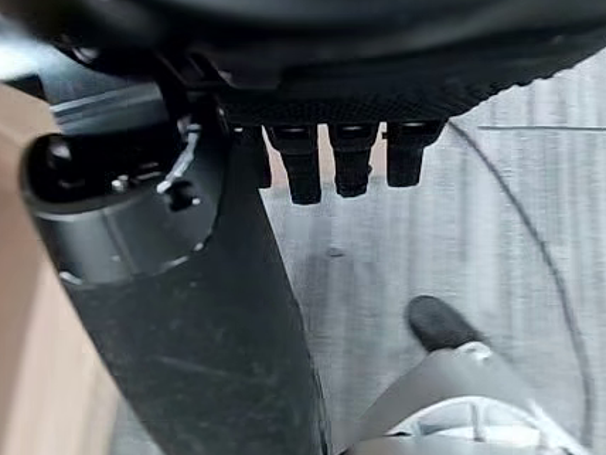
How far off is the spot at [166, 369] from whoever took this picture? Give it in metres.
Approximately 0.077 m.
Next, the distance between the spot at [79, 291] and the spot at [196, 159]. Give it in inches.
Estimated: 1.1 in.
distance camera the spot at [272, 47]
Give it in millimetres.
It's roughly 53 mm from the lens.
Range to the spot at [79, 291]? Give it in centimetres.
It's roughly 6.6 cm from the lens.
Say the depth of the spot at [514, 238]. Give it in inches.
Depth: 23.7 in.
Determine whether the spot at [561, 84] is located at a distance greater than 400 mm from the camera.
Yes
